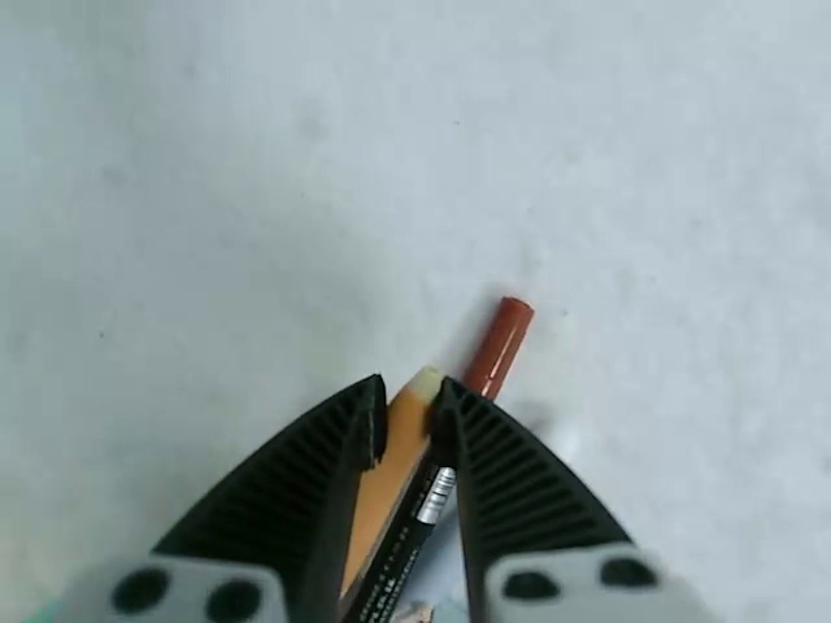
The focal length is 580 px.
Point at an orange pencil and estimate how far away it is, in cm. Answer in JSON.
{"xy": [400, 435], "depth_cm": 13.5}
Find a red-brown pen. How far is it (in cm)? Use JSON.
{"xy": [504, 335], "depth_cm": 16.8}
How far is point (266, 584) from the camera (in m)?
0.074
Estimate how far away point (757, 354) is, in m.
0.163
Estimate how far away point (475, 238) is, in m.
0.169
